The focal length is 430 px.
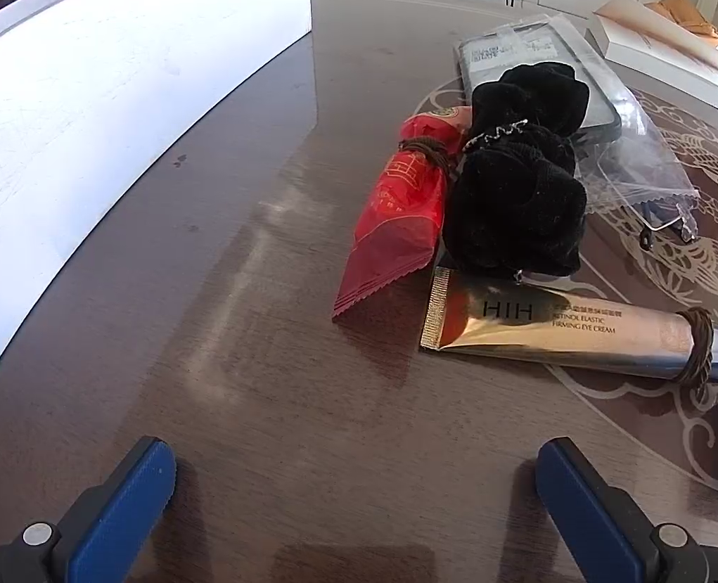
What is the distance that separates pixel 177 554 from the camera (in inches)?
3.73

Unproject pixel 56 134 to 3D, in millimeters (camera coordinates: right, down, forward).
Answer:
(-119, -65, 133)

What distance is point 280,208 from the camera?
0.178 metres

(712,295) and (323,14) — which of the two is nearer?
(712,295)

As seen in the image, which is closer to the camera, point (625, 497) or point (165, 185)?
point (625, 497)

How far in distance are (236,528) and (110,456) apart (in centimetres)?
4.7

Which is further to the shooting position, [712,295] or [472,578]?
[712,295]

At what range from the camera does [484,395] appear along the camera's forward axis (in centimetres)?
12.6

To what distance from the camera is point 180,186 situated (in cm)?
19.0

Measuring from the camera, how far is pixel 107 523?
69mm

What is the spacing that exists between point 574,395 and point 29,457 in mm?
184

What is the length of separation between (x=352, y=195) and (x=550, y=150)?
0.084 metres

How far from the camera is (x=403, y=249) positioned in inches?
4.96

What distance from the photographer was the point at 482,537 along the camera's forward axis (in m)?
0.099

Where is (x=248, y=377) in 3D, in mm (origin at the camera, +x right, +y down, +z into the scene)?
(-34, 26, 130)

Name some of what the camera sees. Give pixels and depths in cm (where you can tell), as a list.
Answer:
- black cloth (517, 197): 12.4 cm
- table (234, 324): 14.2 cm
- tube (567, 327): 13.0 cm
- red packet (397, 225): 12.7 cm
- clear plastic bag (636, 162)

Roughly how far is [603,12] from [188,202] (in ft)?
1.627

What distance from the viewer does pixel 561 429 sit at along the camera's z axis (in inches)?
4.65
